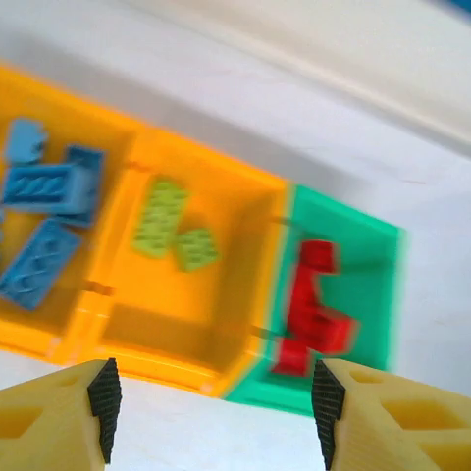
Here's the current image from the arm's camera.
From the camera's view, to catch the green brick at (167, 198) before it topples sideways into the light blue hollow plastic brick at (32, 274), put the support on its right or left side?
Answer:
Left.
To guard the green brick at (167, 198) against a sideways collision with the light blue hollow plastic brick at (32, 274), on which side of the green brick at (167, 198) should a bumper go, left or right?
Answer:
Left.
